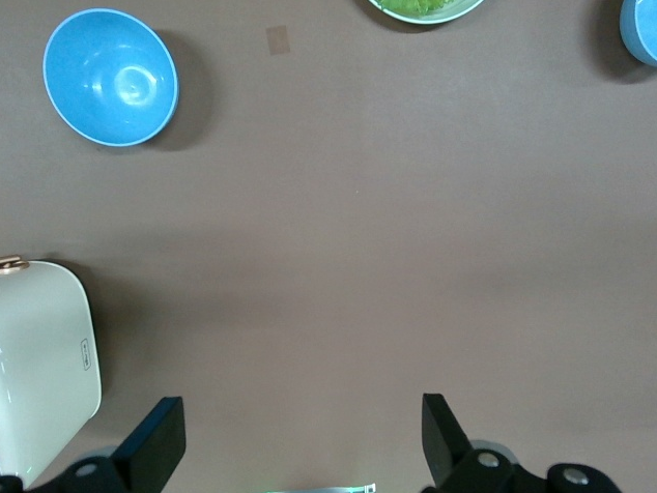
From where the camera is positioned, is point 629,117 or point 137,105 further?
point 629,117

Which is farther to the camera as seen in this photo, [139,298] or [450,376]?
[450,376]

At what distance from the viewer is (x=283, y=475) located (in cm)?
60.7

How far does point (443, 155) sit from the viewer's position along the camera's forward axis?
1.672 ft

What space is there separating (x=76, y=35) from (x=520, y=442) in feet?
2.619

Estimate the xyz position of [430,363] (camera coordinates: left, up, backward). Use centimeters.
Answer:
(-14.7, -16.8, -57.6)

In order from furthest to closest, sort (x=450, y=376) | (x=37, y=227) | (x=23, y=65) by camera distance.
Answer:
(x=450, y=376)
(x=37, y=227)
(x=23, y=65)

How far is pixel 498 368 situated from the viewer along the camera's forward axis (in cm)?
58.4

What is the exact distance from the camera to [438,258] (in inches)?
21.28

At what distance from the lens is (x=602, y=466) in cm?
63.6

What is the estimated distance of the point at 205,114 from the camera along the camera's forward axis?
0.484 meters

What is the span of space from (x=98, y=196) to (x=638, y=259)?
72.9 cm

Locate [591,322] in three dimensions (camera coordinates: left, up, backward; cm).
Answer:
(-38.2, -11.1, -57.6)

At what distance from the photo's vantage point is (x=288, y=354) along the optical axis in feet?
1.839

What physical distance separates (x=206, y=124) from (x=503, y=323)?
47.9 cm

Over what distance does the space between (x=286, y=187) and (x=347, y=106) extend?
125mm

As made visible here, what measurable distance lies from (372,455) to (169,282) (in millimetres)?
396

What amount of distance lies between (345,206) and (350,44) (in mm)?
193

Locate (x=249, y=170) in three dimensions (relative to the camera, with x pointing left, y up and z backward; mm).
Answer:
(98, 95, -501)

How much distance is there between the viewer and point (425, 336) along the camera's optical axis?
1.855 ft

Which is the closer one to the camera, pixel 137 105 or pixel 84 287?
pixel 137 105

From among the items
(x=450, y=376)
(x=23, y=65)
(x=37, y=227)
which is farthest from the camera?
(x=450, y=376)

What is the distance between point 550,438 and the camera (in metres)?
0.618
